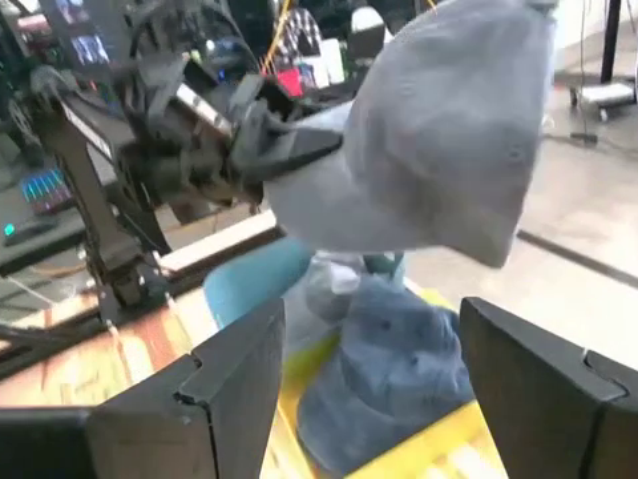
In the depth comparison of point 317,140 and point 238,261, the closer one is point 317,140.
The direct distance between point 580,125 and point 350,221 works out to 147.4 inches.
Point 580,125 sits 129.9 inches from the camera.
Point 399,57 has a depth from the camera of 9.5 inches.
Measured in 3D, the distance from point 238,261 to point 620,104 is 146.6 inches.
